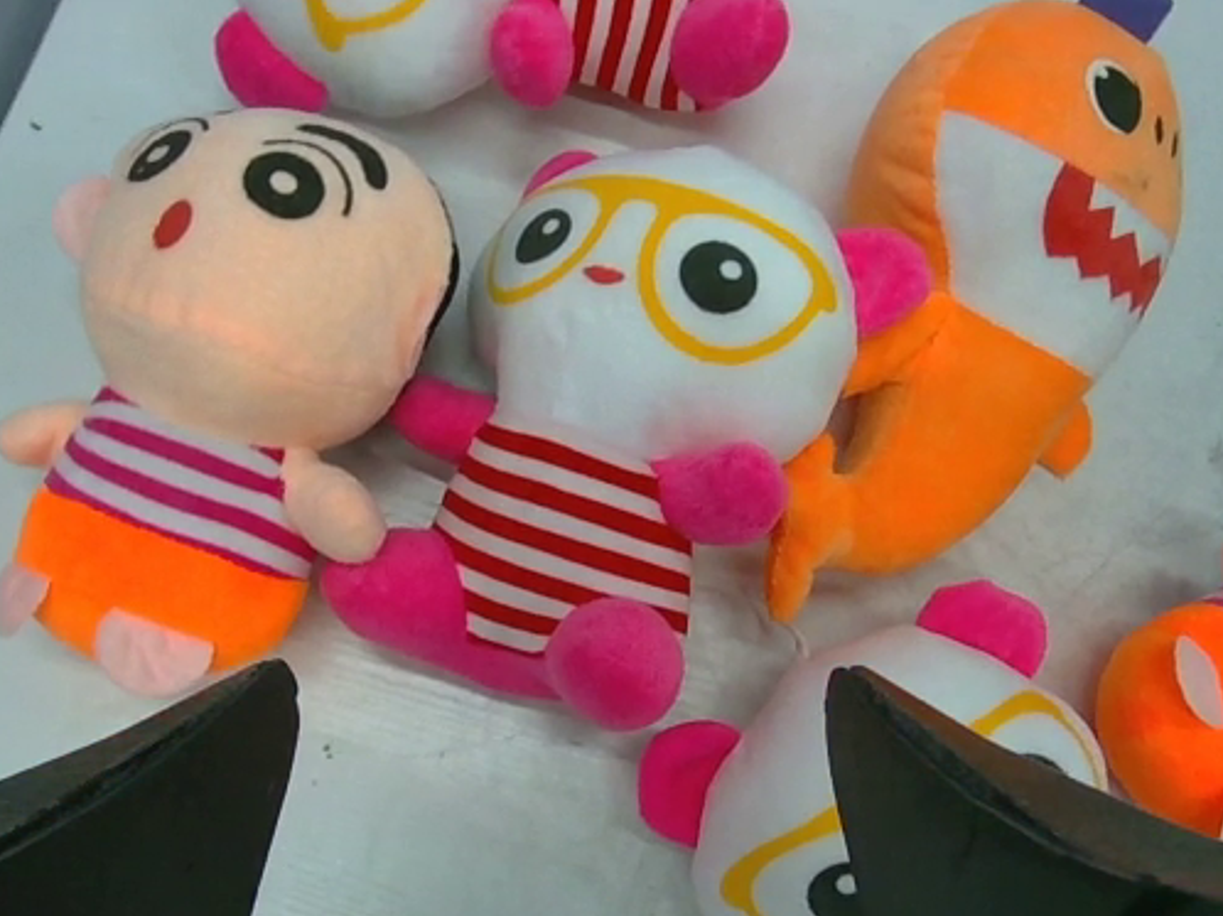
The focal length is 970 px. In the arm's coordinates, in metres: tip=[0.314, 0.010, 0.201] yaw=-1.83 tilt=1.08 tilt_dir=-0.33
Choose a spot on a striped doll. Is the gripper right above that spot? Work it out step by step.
Striped doll: at (209, 391)
Where the gripper would land: (524, 722)
Error right in the picture ≈ -0.089 m
Error up in the picture ≈ 0.084 m
Picture right, in the arm's axes = (cos(yaw), sin(yaw)) = (cos(-1.83), sin(-1.83)) = (-0.256, -0.967)
Picture up, in the arm's axes = (-sin(yaw), cos(yaw)) = (0.967, -0.256)
Move = error right * picture right + error up * picture up = -0.089 * (-0.256, -0.967) + 0.084 * (0.967, -0.256) = (0.104, 0.065) m
New position = tip + move = (0.314, 0.010) + (0.104, 0.065) = (0.418, 0.075) m
Distance to move = sqrt(0.104^2 + 0.065^2) = 0.123 m
Lined up (within 0.02 m)? 0.123 >= 0.02, so no
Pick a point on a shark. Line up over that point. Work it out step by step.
Shark: at (1020, 291)
Where the gripper would land: (524, 722)
Error right in the picture ≈ 0.149 m
Error up in the picture ≈ 0.132 m
Picture right, in the arm's axes = (cos(yaw), sin(yaw)) = (cos(-1.83), sin(-1.83)) = (-0.256, -0.967)
Picture up, in the arm's axes = (-sin(yaw), cos(yaw)) = (0.967, -0.256)
Move = error right * picture right + error up * picture up = 0.149 * (-0.256, -0.967) + 0.132 * (0.967, -0.256) = (0.090, -0.178) m
New position = tip + move = (0.314, 0.010) + (0.090, -0.178) = (0.404, -0.168) m
Distance to move = sqrt(0.090^2 + (-0.178)^2) = 0.199 m
Already lined up (within 0.02 m)? 0.199 >= 0.02, so no
